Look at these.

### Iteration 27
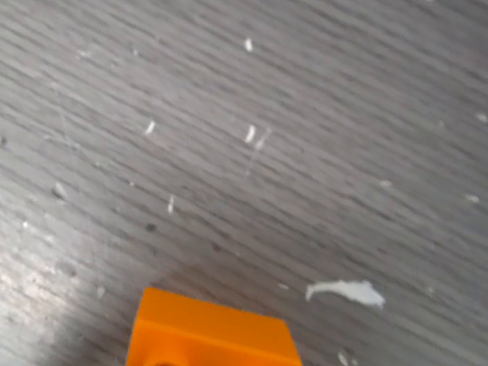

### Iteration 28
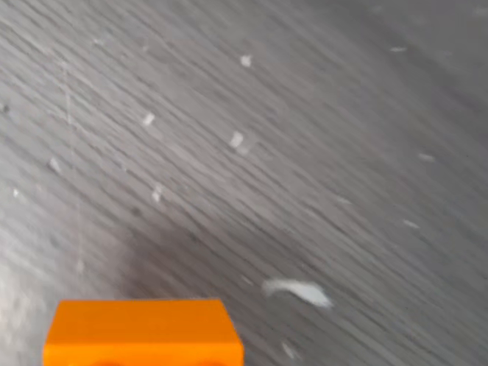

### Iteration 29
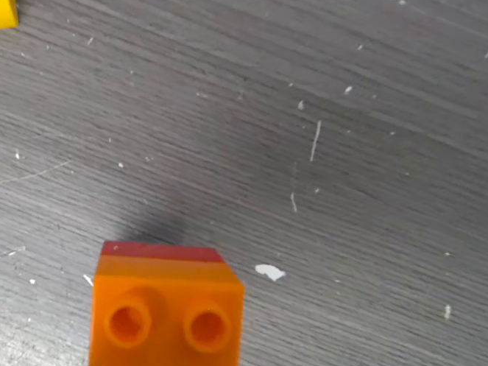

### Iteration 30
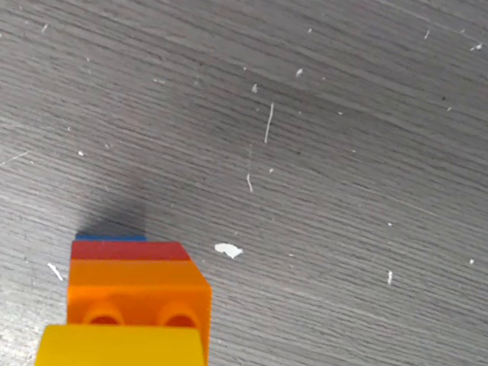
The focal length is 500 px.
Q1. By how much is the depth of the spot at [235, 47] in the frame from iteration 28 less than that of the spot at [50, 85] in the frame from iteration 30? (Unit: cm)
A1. 8.4cm

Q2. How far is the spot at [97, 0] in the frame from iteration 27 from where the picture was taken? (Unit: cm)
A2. About 9.7cm

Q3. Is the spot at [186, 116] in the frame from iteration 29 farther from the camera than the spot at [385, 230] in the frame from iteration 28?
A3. Yes

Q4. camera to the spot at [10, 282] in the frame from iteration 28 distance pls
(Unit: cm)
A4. About 10.5cm

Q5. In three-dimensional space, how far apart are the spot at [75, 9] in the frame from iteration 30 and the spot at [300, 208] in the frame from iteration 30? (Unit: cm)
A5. About 12.8cm

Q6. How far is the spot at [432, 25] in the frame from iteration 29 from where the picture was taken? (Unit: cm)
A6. About 22.9cm

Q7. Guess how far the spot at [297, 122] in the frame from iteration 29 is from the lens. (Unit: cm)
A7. About 21.9cm

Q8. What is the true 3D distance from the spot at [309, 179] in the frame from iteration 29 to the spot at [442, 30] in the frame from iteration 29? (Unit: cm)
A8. About 8.1cm

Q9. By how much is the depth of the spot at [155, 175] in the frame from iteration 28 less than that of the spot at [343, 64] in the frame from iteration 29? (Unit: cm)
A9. 11.2cm

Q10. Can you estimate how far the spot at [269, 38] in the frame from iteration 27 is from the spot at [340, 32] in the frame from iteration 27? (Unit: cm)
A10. About 1.4cm

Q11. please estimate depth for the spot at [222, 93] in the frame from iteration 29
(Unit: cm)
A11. About 21.2cm

